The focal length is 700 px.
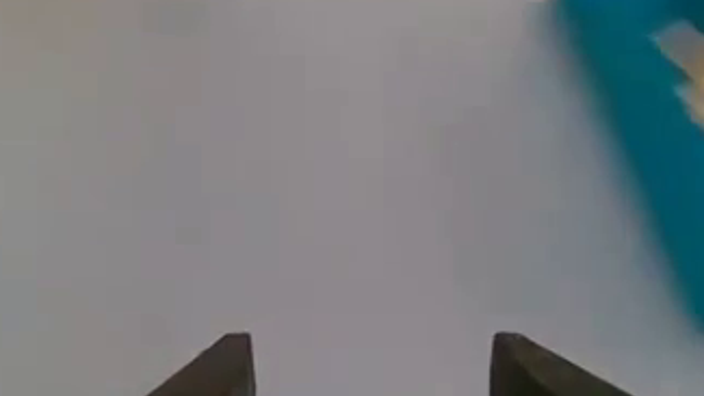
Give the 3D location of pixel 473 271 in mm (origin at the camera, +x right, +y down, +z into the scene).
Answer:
(57, 36, 336)

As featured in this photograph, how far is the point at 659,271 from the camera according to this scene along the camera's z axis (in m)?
0.360

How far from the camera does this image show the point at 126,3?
1.207 feet

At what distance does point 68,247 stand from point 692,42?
0.379 meters

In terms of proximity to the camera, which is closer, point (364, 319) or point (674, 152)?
point (364, 319)

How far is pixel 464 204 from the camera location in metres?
0.354

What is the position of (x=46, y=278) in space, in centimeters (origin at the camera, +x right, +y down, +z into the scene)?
(-13.1, 3.4, 28.9)

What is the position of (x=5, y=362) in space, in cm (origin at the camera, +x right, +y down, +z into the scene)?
(-14.0, 6.7, 26.9)

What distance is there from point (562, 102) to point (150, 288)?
0.247 meters

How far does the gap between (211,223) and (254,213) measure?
0.83 inches

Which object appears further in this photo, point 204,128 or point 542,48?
point 542,48

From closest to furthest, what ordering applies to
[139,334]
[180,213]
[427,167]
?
[139,334]
[180,213]
[427,167]

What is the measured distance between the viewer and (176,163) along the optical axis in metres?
0.329

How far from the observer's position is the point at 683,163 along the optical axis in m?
0.358

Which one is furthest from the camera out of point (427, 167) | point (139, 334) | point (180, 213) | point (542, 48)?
point (542, 48)

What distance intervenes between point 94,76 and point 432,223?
0.181 metres

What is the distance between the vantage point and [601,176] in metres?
0.381

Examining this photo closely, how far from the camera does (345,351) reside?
30.2cm

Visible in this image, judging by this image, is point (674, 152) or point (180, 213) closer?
point (180, 213)

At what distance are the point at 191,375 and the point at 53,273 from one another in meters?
0.233

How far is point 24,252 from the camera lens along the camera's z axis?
11.53 inches

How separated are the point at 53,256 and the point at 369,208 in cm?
14.7

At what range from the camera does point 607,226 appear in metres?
0.366
